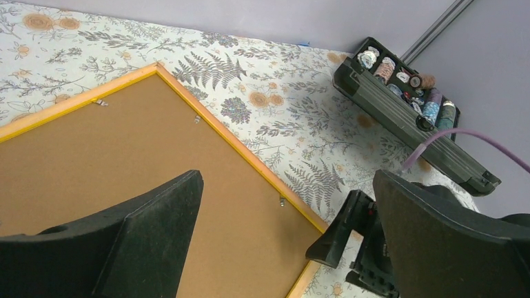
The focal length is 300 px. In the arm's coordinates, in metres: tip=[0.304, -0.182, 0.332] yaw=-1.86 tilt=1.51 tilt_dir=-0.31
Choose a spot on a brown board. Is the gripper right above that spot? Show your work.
Brown board: pixel (110, 150)
Going straight down, the gripper lands at: (188, 279)
Error right in the image: about -0.145 m
Error up in the image: about 0.160 m
Image right, in the arm's axes = (cos(yaw), sin(yaw)) = (cos(-1.86), sin(-1.86)) = (-0.285, -0.958)
Image up, in the arm's axes = (-sin(yaw), cos(yaw)) = (0.958, -0.285)
Move = error right * image right + error up * image up = -0.145 * (-0.285, -0.958) + 0.160 * (0.958, -0.285) = (0.195, 0.093) m
Goal = tip + move = (0.304, -0.182) + (0.195, 0.093) = (0.499, -0.089) m
Length of the move = sqrt(0.195^2 + 0.093^2) = 0.216 m
Lined up (within 0.02 m)? 0.216 >= 0.02, so no
